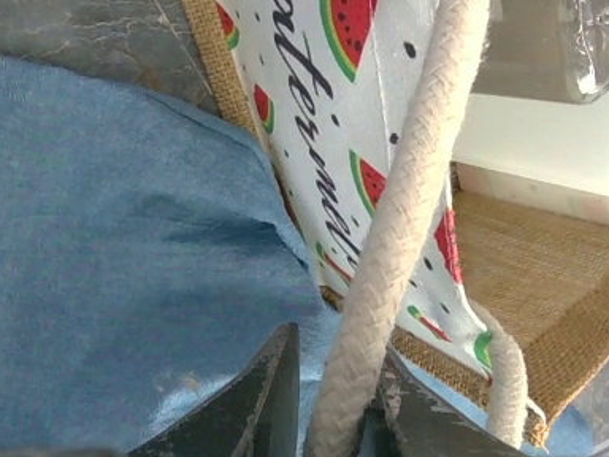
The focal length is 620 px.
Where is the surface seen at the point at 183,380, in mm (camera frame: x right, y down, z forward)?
(-40, 50, 205)

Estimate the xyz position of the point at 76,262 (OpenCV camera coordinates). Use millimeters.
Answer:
(-87, 13, 240)

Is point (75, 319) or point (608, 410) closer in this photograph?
point (75, 319)

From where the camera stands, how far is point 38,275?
236 millimetres

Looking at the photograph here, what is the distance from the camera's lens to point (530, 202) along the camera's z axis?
32.7 cm

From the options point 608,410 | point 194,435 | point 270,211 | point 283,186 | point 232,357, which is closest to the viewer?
point 194,435

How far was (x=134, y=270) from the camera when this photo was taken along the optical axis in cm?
24.3

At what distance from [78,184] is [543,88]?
0.531 feet

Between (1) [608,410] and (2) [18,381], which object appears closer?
(2) [18,381]

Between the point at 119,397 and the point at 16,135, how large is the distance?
9.5cm

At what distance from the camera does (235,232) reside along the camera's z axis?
0.245 metres

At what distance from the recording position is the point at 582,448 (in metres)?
0.425

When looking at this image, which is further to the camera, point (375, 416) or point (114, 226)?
point (114, 226)

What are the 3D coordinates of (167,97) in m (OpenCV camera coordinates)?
(-0.051, -0.049, 0.236)

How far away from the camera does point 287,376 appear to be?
11.4 cm

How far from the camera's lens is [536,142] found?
0.661ft

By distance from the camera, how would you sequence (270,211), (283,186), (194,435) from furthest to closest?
1. (283,186)
2. (270,211)
3. (194,435)

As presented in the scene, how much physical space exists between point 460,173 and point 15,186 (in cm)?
24.0

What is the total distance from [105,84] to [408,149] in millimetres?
152

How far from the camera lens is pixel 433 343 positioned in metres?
0.221

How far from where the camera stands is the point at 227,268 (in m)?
0.242

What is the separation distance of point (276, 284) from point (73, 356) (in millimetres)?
83

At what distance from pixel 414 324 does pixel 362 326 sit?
13.4 centimetres
